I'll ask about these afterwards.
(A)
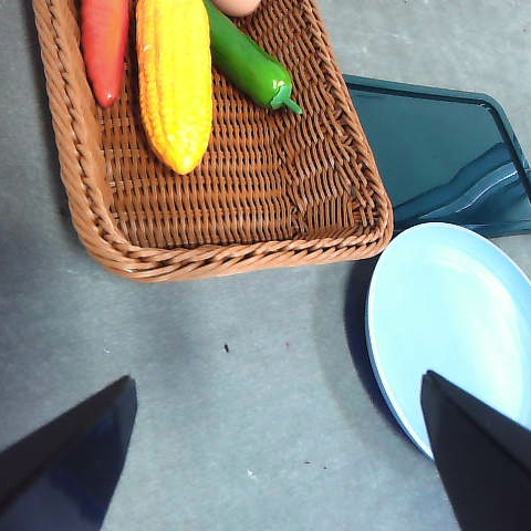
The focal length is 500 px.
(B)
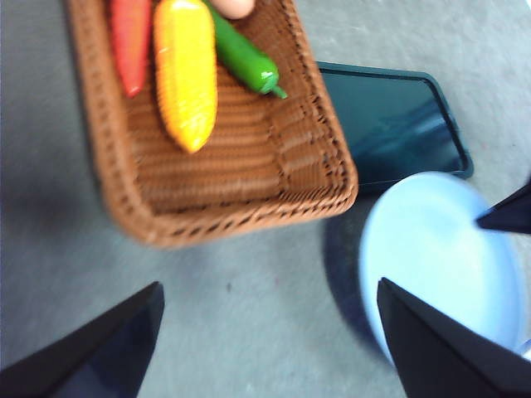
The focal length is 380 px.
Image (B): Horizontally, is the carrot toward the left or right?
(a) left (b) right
(a) left
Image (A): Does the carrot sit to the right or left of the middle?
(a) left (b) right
(a) left
